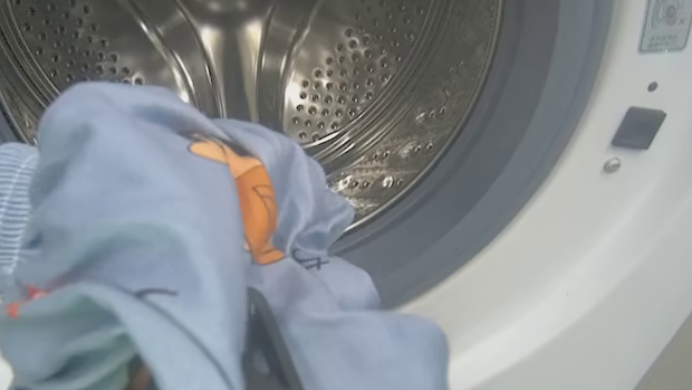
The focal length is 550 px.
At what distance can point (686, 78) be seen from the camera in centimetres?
30.3

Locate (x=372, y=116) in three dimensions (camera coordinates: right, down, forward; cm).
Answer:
(2.7, -8.6, 62.7)

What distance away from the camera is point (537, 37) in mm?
282

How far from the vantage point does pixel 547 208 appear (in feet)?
1.082

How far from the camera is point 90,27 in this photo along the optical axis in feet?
1.637

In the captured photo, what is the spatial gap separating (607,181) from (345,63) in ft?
1.092

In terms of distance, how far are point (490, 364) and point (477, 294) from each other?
51 millimetres

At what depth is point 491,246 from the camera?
338mm

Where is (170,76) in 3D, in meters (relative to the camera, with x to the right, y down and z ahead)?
(-0.180, -0.122, 0.545)

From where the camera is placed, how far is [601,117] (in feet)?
1.000

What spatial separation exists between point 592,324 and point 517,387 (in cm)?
6.3

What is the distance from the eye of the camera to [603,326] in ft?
1.207

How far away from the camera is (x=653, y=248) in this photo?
13.39 inches

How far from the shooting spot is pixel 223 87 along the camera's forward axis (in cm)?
56.6

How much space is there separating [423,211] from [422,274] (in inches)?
1.49

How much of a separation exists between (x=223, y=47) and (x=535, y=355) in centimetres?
39.3

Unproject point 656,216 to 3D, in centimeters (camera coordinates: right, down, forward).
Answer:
(16.7, 1.2, 33.4)
